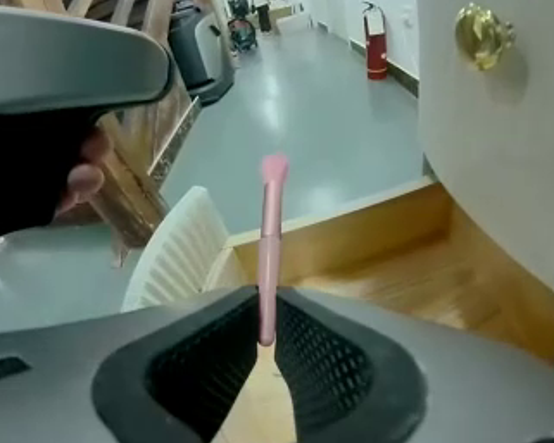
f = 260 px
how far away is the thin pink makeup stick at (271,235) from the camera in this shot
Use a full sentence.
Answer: The distance between the lens and the thin pink makeup stick at (271,235) is 12.4 cm.
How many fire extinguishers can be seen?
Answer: Just one
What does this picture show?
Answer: A gripper holds a thin pink brush-like stick above an open wooden drawer or compartment, in a room with a shiny grey floor and a fire extinguisher by the wall.
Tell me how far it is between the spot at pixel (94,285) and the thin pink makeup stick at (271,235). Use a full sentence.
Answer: Going straight from the spot at pixel (94,285) to the thin pink makeup stick at (271,235) covers 102.1 cm.
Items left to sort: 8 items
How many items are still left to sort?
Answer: 8 items
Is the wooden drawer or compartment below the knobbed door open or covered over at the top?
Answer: It is open at the top, with its wooden inside showing.
